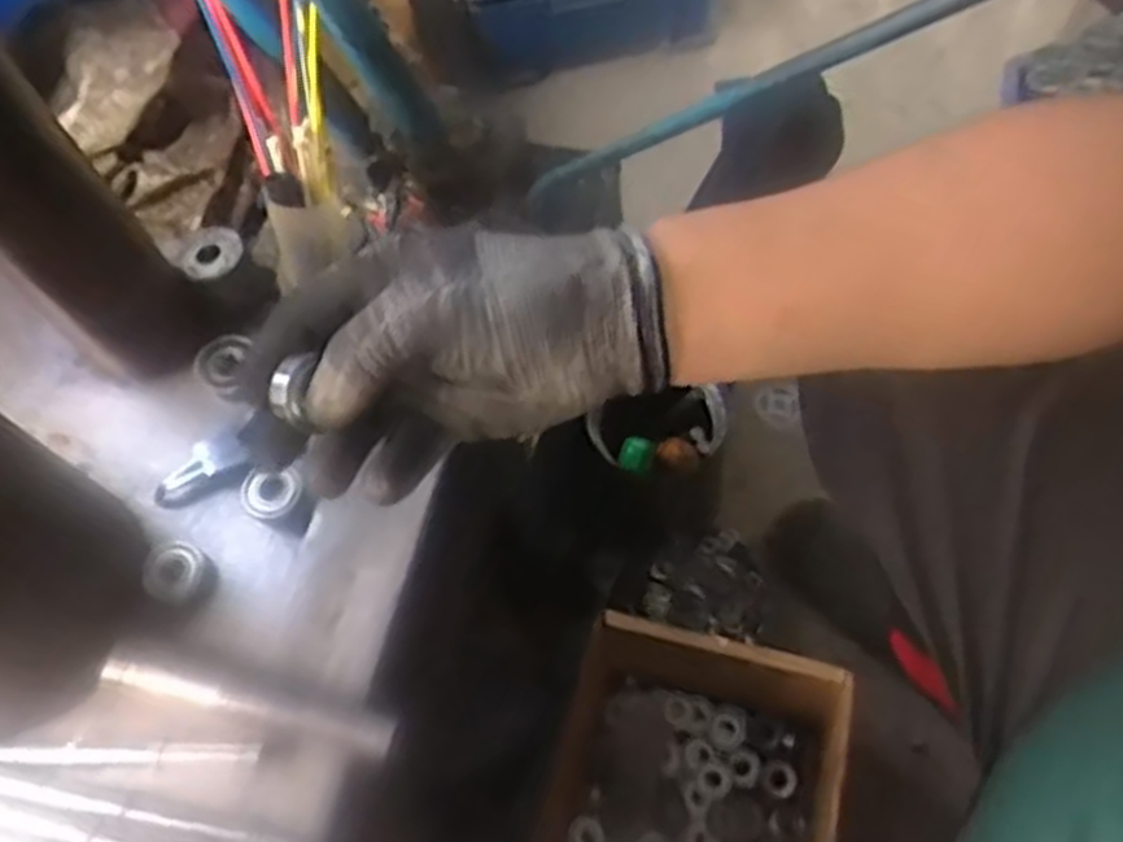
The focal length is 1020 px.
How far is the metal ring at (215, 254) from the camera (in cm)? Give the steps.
Opposite edges: (178, 257), (244, 256)
True size ≈ 3.6 cm
Size in pixels = √((244 − 178)² + (257 − 256)²) = 66 px
Distance = focal length × true size ÷ size in pixels = 1020 × 3.6 ÷ 66 = 55.6 cm
